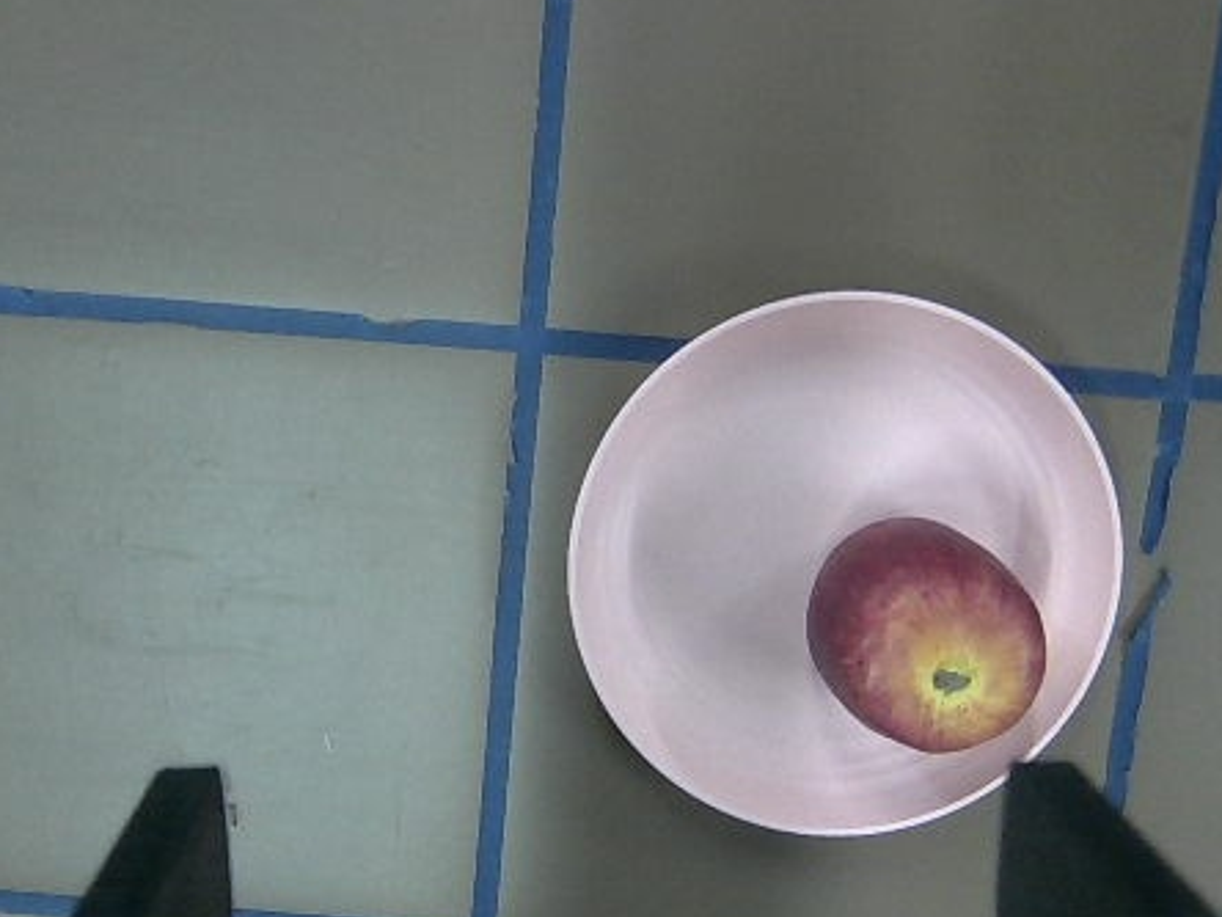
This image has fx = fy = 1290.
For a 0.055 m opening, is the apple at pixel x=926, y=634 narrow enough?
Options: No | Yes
No
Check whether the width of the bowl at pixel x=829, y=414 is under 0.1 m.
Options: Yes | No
No
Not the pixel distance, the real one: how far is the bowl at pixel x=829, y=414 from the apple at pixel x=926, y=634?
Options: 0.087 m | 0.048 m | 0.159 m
0.087 m
